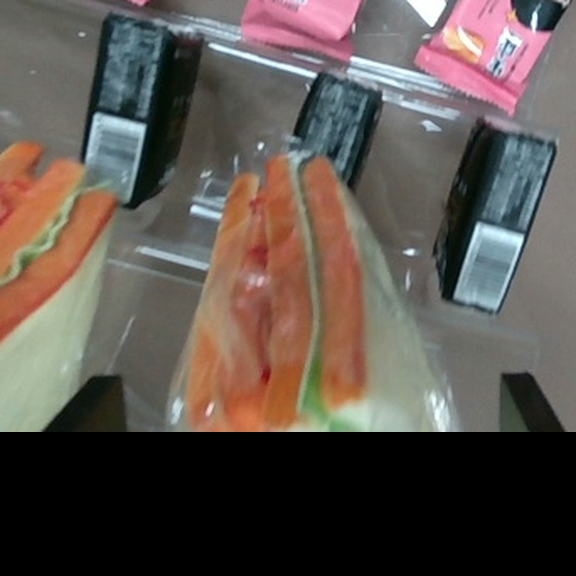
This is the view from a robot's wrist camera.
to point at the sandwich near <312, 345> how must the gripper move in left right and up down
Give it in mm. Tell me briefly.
Roughly 1 mm to the left and 10 mm up.

